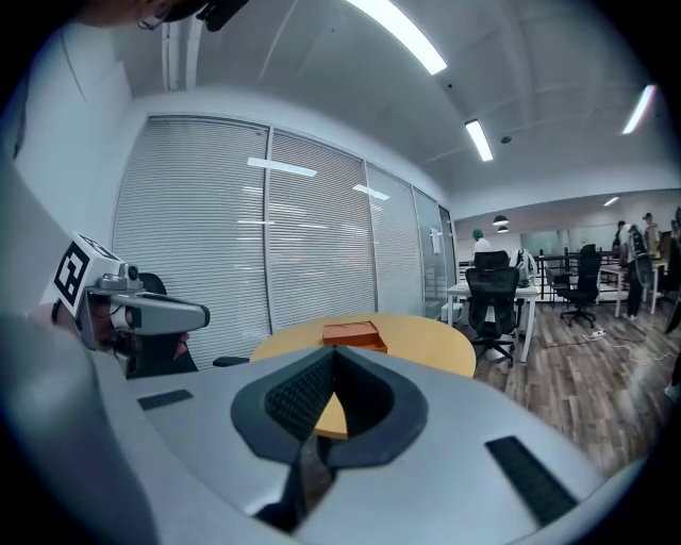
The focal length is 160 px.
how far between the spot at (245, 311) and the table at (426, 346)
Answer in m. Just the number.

1.1

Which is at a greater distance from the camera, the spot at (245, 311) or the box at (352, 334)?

spot at (245, 311)

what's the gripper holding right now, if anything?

it doesn't look like it's holding anything.

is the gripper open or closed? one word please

open

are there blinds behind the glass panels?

yes, the glass panels have closed blinds.

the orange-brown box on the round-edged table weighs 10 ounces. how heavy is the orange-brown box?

it weighs 10 ounces.

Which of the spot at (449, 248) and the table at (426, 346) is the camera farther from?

spot at (449, 248)

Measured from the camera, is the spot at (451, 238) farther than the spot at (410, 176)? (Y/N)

Y

